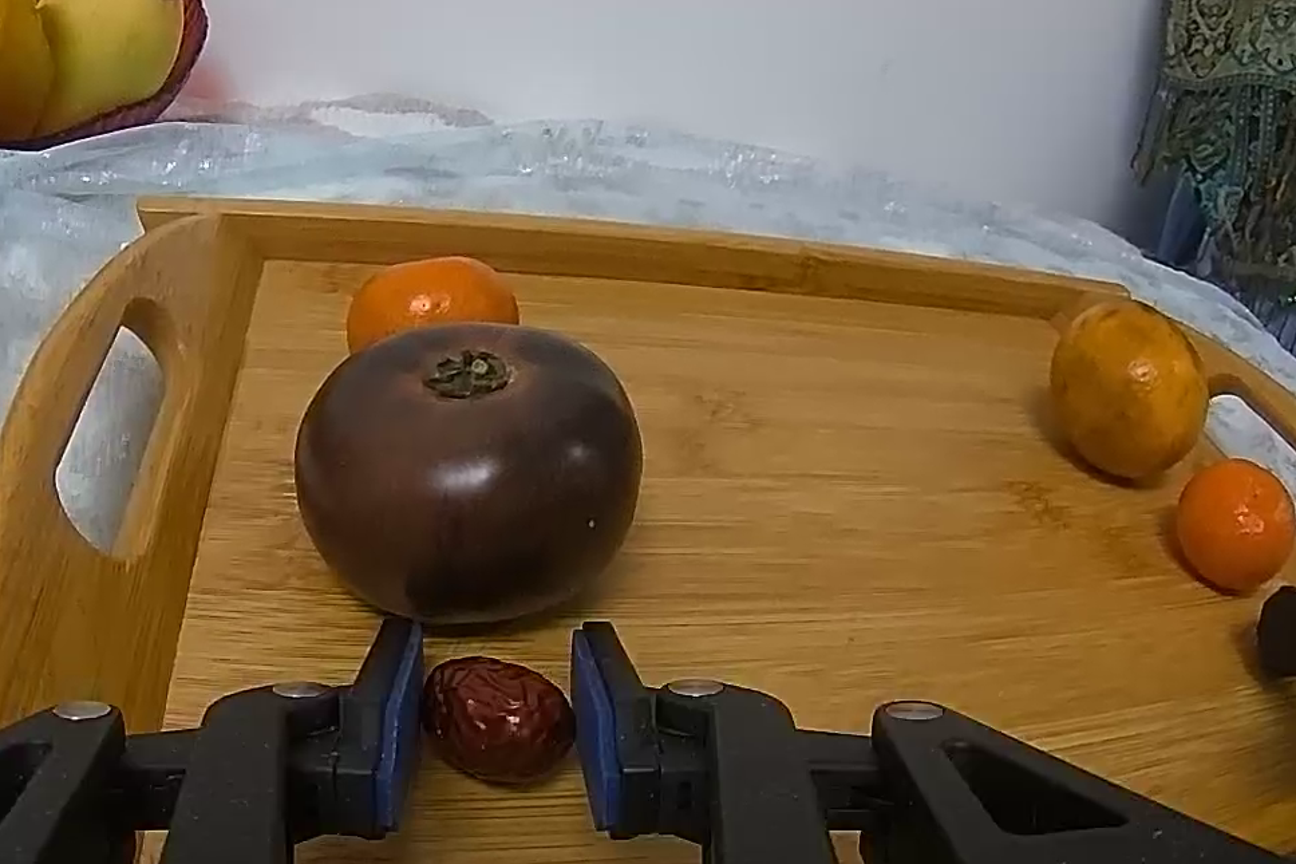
Q1. Suppose a fan blew on the wooden tray at (x=861, y=521) from the side that faces the centre of the picture. Which way would it get pushed, left or right?
A1. right

Q2. Would turning the camera to the left make the wooden tray at (x=861, y=521) drift toward the edge of the frame?
A2. yes

Q3. If a robot used the dark brown round fruit at (x=467, y=468)'s position as its estimate of where the small orange at (x=1233, y=509) is, which way would that estimate be off in the image, left or right?
A3. left

Q4. On the horizontal interval spanning the centers of the dark brown round fruit at (x=467, y=468) and the small orange at (x=1233, y=509), which end, left or right, is the small orange at (x=1233, y=509) at?
A4. right

